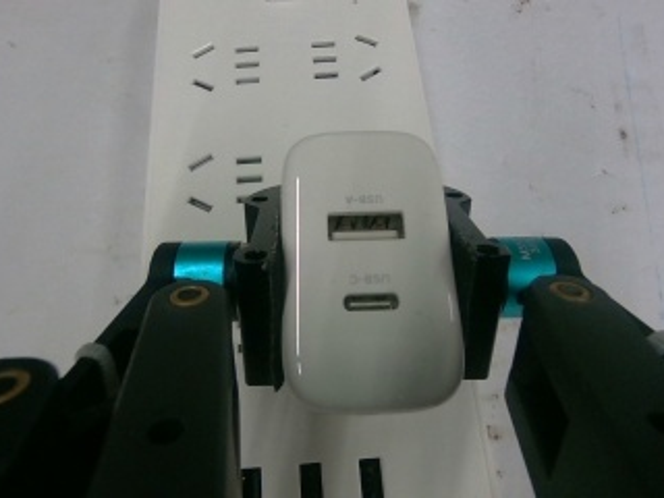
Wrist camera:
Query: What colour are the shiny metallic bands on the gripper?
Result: The shiny bands are teal blue.
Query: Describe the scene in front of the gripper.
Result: A black gripper with teal parts is holding a white charger that has a USB-A port and a USB-C port. Behind it, a white power strip with several sockets lies on a pale surface.
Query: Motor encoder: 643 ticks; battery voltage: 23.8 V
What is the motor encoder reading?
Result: 643 ticks
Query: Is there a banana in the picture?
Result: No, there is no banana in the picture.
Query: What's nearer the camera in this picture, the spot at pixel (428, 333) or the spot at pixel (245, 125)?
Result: The spot at pixel (428, 333).
